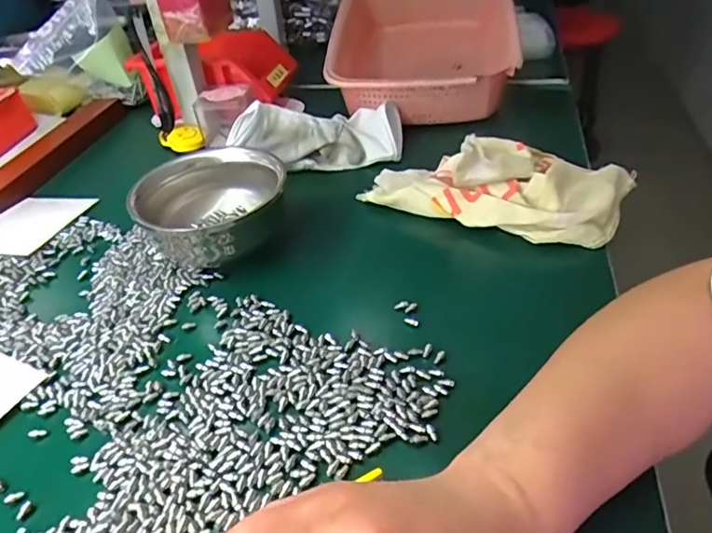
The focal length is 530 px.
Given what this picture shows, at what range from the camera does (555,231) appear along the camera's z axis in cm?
42.8

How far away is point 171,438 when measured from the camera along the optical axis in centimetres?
32.3

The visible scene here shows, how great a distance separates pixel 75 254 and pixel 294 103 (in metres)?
0.352

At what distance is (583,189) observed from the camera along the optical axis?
0.436 meters

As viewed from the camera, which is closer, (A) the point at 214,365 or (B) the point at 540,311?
(A) the point at 214,365

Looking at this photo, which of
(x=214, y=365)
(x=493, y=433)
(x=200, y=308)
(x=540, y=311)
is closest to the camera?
(x=493, y=433)

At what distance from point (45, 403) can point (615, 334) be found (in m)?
0.357

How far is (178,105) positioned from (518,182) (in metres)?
0.419

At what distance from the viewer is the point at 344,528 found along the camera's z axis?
17.5 centimetres

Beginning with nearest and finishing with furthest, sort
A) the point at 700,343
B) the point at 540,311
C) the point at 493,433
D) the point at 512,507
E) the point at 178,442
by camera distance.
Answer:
1. the point at 512,507
2. the point at 493,433
3. the point at 700,343
4. the point at 178,442
5. the point at 540,311

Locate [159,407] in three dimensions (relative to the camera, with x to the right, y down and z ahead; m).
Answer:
(-0.127, 0.091, 0.345)

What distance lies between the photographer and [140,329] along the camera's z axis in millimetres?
403

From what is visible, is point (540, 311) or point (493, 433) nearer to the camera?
point (493, 433)

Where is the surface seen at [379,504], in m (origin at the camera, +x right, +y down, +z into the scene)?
(0.008, 0.081, 0.182)

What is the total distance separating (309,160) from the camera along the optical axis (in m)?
0.562

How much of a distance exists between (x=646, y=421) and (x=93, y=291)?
406 millimetres

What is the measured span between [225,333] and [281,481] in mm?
131

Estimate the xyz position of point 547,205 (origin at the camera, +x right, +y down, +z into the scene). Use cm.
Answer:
(15.5, -4.9, 43.3)

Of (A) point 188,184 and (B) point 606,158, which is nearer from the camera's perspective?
(A) point 188,184

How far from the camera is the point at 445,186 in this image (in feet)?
1.530

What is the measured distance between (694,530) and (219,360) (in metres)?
0.482

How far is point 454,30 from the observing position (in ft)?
2.864

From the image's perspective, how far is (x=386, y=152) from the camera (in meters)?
0.560
